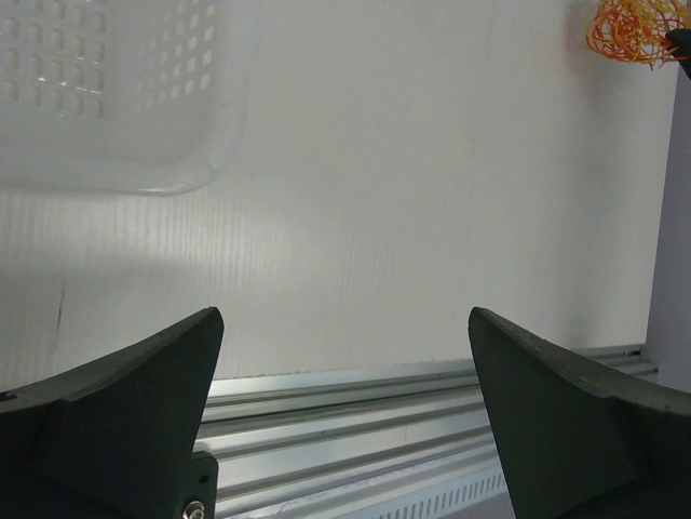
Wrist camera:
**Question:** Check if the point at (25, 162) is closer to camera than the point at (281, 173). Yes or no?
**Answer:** yes

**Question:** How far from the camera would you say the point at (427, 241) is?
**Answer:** Looks like 15.6 in.

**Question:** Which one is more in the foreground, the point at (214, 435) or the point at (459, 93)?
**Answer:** The point at (214, 435) is closer.

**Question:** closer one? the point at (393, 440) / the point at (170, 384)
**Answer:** That's the point at (170, 384).

